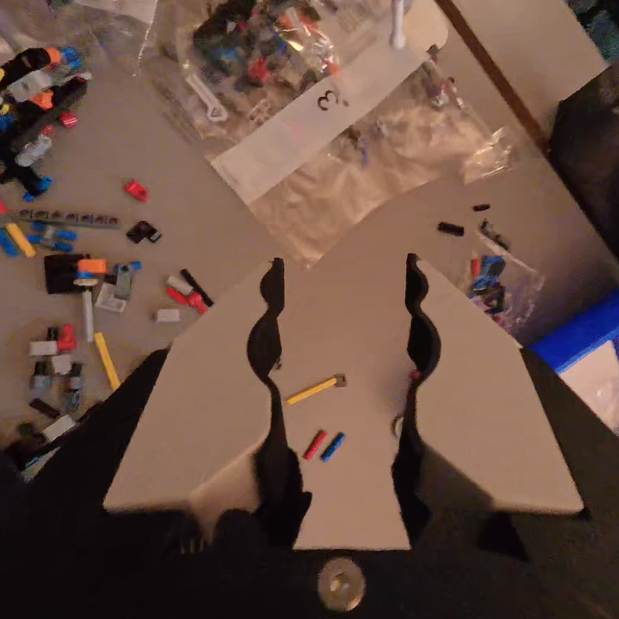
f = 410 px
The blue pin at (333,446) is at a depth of 29.7 centimeters.
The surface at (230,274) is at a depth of 30.1 centimeters.
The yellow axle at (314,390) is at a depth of 29.9 centimeters.
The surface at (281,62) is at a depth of 32.8 centimeters.
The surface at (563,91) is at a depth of 42.5 centimeters.
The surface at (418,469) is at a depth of 7.2 centimeters.
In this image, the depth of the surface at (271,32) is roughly 32.7 centimeters.
